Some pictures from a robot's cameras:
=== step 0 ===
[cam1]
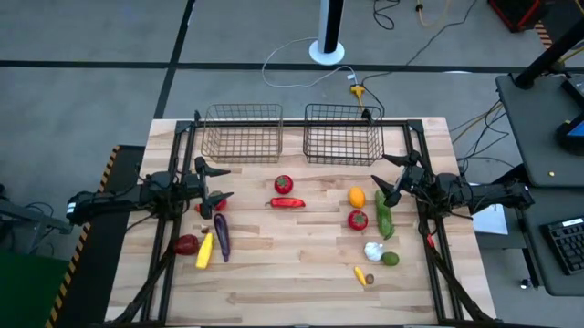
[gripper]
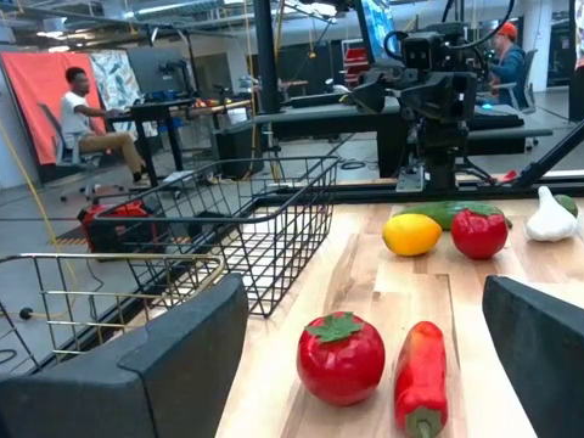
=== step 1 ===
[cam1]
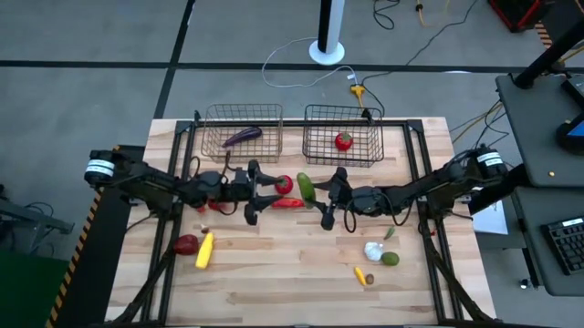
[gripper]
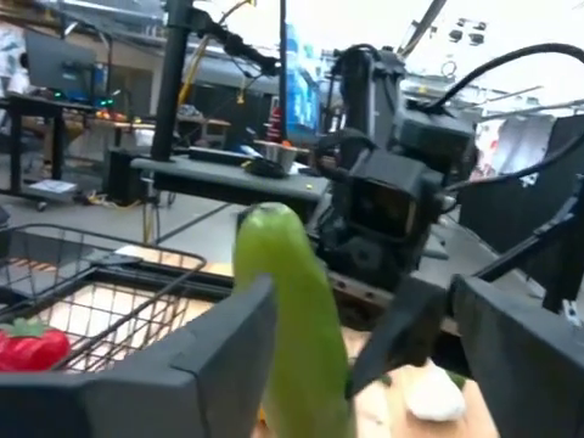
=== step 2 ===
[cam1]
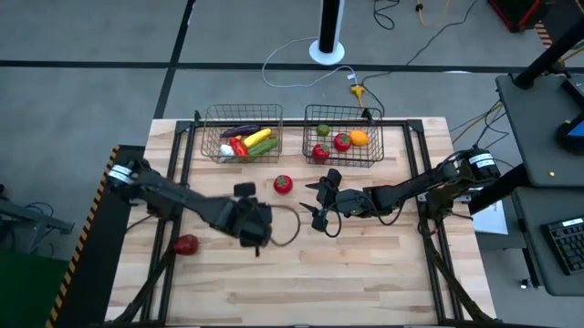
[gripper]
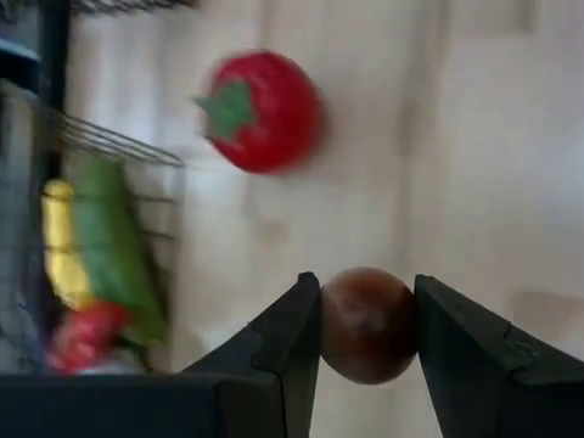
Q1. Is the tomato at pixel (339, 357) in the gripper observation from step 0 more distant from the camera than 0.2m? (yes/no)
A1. Yes

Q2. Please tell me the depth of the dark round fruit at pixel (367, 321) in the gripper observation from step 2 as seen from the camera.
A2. 0.093m

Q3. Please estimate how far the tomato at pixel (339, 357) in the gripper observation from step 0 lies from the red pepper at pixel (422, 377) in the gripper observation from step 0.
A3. 0.061m

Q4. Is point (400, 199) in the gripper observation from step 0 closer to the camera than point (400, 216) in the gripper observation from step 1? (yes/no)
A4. No

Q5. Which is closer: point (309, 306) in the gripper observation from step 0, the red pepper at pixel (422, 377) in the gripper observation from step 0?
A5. The red pepper at pixel (422, 377) in the gripper observation from step 0

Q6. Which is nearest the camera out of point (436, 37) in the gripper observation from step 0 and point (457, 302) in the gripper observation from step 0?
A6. Point (457, 302) in the gripper observation from step 0

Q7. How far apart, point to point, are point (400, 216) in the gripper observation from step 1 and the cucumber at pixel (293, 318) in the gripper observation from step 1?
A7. 0.112m

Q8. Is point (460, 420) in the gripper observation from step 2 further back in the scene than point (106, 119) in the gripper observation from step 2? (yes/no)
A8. No

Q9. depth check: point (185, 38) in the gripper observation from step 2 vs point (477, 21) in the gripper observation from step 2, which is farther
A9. Point (185, 38) in the gripper observation from step 2

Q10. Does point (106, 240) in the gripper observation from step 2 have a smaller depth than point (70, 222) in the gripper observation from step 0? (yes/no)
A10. Yes

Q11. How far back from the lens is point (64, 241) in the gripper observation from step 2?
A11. 0.336m

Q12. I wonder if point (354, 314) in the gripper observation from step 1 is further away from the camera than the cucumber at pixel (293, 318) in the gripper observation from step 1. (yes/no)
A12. Yes

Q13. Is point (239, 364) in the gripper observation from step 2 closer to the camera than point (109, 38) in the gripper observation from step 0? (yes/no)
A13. Yes

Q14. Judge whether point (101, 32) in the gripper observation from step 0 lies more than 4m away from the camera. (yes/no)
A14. Yes

